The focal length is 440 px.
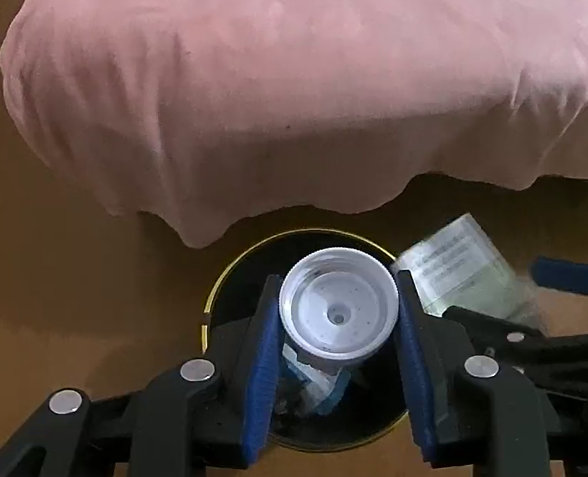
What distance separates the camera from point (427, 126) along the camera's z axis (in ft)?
1.315

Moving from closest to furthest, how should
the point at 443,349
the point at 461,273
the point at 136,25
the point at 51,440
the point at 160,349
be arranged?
the point at 51,440 < the point at 443,349 < the point at 461,273 < the point at 136,25 < the point at 160,349

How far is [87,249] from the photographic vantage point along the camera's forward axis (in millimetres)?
702

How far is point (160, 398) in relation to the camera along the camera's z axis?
76mm

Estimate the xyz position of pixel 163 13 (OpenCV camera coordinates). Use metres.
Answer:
(-0.126, -0.203, 0.356)

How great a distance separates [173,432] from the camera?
2.65 inches

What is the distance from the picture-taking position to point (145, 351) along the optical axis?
0.653 m

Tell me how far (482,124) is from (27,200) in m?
0.764

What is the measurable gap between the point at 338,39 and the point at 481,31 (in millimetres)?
160

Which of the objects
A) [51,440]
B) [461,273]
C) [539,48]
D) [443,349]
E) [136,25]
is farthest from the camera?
[539,48]

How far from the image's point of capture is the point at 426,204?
79.1 centimetres

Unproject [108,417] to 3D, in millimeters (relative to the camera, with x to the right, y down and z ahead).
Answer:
(-37, 36, 77)

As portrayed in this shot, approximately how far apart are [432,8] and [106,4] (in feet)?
1.108

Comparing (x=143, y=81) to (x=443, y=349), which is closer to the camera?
(x=443, y=349)

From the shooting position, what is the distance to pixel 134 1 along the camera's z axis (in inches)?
14.12

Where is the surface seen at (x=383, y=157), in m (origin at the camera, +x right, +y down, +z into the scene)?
(0.091, -0.082, 0.436)

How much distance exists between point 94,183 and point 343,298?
1.517 ft

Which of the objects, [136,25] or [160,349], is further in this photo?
[160,349]

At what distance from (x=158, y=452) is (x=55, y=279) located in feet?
2.376

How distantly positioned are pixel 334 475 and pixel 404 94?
555 mm

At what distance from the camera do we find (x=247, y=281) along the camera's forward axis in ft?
1.686

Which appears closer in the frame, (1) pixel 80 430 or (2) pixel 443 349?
(1) pixel 80 430

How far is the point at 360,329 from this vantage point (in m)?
0.112
